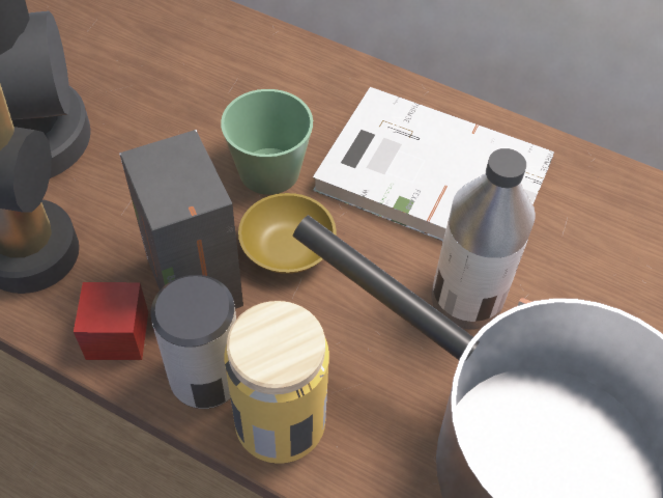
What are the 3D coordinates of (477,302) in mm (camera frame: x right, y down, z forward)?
(131, 48, 771)

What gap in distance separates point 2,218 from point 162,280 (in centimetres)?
15.1

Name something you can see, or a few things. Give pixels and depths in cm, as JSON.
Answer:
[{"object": "jar", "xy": [278, 380], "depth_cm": 61.4}, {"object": "cube", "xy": [111, 321], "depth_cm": 74.6}, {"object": "bottle", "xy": [484, 242], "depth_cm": 69.7}, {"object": "can", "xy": [195, 337], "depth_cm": 65.9}]

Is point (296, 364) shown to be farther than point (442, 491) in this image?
No

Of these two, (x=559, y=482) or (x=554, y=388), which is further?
(x=554, y=388)

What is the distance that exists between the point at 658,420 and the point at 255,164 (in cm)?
43.5

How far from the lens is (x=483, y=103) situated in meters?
0.982

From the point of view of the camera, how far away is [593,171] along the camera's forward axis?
3.042 feet

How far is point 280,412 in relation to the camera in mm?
640

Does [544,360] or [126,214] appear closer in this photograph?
[544,360]

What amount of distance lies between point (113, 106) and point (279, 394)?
47.8cm

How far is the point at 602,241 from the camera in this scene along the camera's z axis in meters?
0.874

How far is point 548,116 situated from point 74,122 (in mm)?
620

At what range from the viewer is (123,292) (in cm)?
76.4

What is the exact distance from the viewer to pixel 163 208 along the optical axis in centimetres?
68.3

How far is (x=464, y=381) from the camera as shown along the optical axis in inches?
28.63

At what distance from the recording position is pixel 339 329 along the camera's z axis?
2.647 feet

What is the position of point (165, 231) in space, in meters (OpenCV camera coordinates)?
(-0.132, -0.014, 0.679)
